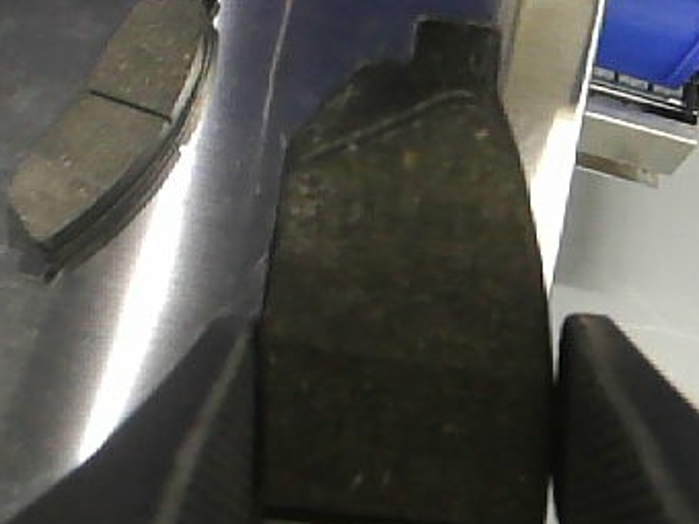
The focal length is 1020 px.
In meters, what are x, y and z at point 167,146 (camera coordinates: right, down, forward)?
(-0.058, -0.037, 0.323)

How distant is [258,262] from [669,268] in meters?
0.94

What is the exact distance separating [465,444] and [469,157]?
0.03m

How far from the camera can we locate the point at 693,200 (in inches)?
47.01

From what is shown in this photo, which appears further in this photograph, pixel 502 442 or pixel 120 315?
pixel 120 315

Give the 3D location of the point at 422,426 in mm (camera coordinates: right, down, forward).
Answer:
(8, 18, 117)

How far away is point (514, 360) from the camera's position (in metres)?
0.12

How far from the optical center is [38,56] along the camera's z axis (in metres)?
0.34

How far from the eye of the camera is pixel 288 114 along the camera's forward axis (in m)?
0.34

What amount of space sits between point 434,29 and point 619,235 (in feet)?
3.62

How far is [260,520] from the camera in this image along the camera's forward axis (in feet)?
0.39

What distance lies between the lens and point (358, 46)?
0.35m

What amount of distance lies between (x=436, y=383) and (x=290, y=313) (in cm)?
1.8

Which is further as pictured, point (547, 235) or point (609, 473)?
point (547, 235)

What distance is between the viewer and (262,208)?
321mm

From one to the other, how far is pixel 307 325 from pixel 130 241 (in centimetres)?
21.0

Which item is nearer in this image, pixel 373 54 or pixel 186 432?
pixel 186 432

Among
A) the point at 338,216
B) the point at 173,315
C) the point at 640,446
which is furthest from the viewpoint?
the point at 173,315

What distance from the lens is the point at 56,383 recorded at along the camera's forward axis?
0.982ft

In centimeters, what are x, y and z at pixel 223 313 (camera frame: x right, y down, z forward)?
(-3.7, 1.5, 30.7)

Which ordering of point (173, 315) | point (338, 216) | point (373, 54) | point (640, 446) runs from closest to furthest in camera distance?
point (640, 446), point (338, 216), point (173, 315), point (373, 54)

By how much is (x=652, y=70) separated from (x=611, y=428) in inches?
37.85

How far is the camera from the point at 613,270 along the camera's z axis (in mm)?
1162
